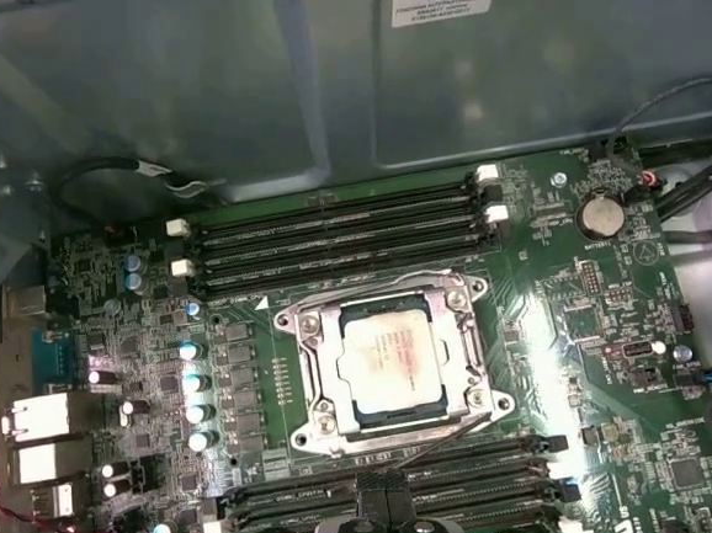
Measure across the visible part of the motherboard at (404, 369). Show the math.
Physical size ≈ 30.8 cm
Edges: (36, 370), (702, 369)
Size in pixels = √((702 − 36)² + (370 − 369)²) = 666 px
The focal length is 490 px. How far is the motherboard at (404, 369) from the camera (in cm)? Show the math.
Depth = focal length × physical size ÷ size in pixels = 490 × 30.8 ÷ 666 = 22.7 cm
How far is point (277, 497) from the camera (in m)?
0.217
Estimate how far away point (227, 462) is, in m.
0.223
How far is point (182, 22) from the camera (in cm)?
13.4
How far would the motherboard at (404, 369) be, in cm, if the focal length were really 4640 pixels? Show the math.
Depth = focal length × physical size ÷ size in pixels = 4640 × 30.8 ÷ 666 = 214.6 cm
